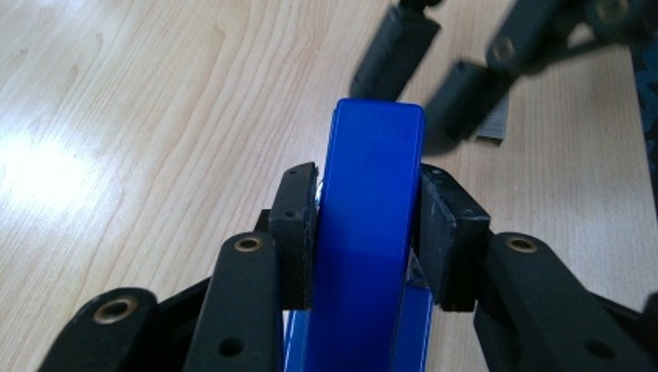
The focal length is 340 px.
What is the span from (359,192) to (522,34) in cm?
5.8

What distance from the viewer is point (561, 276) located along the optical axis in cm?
5.6

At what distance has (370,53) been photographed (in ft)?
0.413

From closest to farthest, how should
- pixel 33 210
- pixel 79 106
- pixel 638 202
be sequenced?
pixel 638 202 < pixel 33 210 < pixel 79 106

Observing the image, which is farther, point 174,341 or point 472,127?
point 472,127

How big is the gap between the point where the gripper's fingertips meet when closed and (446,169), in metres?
0.072

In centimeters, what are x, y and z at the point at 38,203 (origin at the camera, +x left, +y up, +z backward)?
(16.9, -1.0, -19.4)

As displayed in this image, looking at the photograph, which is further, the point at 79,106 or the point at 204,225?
the point at 79,106

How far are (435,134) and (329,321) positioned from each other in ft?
0.219

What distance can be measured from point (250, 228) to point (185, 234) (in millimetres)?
35

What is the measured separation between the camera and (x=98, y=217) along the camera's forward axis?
0.601 ft

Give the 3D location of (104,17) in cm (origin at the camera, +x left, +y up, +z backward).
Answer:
(17.7, 13.3, -26.4)

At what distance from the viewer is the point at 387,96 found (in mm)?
136

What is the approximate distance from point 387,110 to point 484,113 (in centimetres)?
4.8

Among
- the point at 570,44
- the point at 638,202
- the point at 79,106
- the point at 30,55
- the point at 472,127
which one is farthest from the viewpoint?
the point at 30,55

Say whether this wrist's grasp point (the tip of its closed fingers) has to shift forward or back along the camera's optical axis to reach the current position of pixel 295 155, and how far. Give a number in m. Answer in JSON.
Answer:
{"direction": "forward", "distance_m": 0.070}

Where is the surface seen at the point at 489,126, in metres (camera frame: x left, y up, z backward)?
(-0.078, 0.029, -0.163)

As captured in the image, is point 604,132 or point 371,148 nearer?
point 371,148

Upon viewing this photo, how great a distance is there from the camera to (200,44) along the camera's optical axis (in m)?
0.234

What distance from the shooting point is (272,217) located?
0.228ft

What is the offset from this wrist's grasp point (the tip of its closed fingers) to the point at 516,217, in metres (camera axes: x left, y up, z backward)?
(-0.074, -0.012, -0.038)

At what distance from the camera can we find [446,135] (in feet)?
0.356

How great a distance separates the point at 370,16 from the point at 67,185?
21.4cm

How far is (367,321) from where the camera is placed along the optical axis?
0.075 metres

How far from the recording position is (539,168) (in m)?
0.158

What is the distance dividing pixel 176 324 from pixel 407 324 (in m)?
0.081

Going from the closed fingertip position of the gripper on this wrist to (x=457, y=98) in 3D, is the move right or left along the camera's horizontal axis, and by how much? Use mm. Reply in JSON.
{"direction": "right", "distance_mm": 28}
